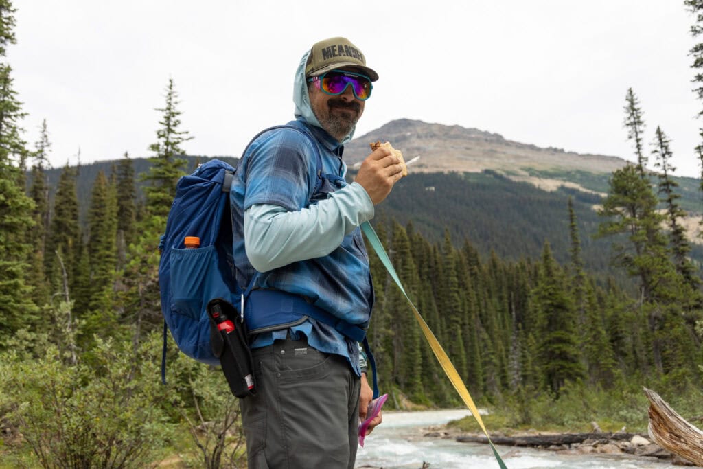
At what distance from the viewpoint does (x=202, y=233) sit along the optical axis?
6.94 feet

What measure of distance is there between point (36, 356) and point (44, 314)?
2269 centimetres

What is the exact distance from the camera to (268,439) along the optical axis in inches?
73.4

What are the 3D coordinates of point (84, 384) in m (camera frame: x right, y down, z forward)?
(-5.09, 2.86, 10.91)

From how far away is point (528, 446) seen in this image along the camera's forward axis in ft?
50.6

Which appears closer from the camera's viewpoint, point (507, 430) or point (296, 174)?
point (296, 174)

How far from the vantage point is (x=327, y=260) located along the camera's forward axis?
2.04 metres

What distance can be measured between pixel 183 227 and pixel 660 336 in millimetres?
31702

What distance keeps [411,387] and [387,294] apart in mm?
13638

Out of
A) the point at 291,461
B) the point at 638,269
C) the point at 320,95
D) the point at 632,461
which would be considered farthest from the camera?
the point at 638,269

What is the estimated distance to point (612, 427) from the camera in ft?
54.5

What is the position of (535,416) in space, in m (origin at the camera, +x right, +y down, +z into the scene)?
(7.07, 7.00, 21.98)

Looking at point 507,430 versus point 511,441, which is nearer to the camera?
point 511,441

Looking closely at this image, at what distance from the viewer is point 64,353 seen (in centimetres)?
682

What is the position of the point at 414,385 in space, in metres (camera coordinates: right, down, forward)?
(7.53, 18.11, 68.50)

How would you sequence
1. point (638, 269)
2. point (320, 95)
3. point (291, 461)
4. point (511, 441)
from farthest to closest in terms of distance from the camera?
point (638, 269) → point (511, 441) → point (320, 95) → point (291, 461)

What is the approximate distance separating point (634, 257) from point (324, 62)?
3358 cm

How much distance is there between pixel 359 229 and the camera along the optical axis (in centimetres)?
238

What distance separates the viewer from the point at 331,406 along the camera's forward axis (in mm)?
1925

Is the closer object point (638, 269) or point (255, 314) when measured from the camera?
point (255, 314)

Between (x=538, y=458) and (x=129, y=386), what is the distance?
375 inches

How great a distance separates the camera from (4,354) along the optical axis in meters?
6.70

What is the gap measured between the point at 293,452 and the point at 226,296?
0.58 metres
